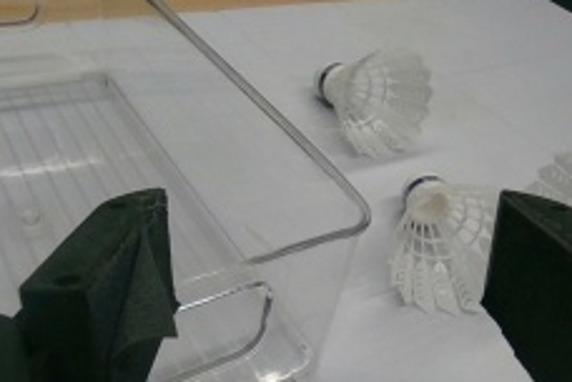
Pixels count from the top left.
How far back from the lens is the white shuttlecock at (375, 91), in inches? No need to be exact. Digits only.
13
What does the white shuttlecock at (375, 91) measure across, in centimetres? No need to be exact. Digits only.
6
